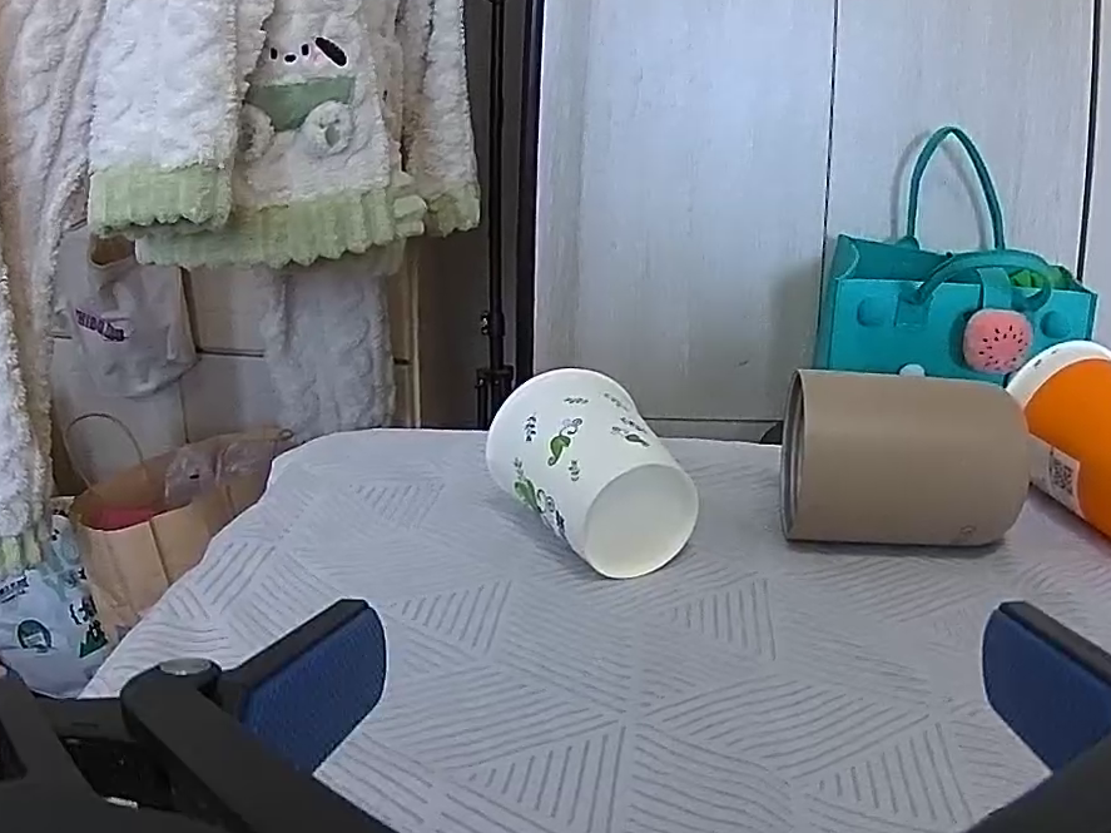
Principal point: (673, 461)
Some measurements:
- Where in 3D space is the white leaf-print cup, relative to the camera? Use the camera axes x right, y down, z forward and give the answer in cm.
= -3.9, 2.3, 36.8
